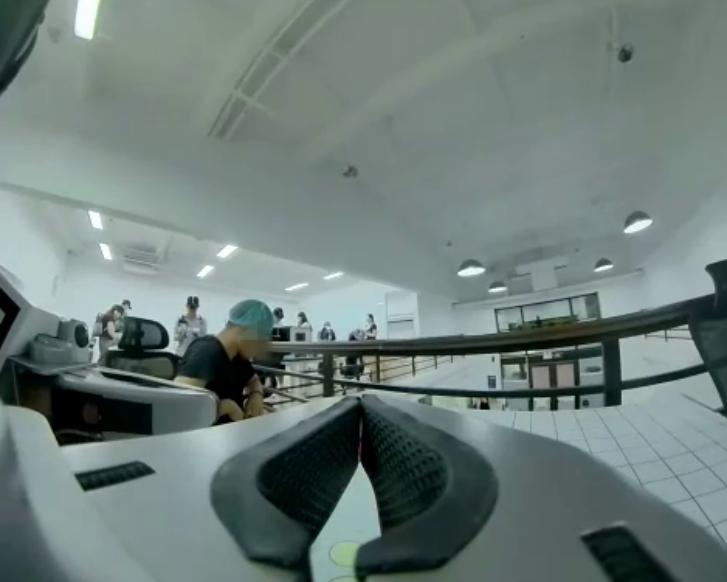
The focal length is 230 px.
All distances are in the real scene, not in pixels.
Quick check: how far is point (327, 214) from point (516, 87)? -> 3.07m
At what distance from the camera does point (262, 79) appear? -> 1.69m
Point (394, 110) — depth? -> 2.38m
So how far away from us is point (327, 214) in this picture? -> 3.49m
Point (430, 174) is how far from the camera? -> 3.37m
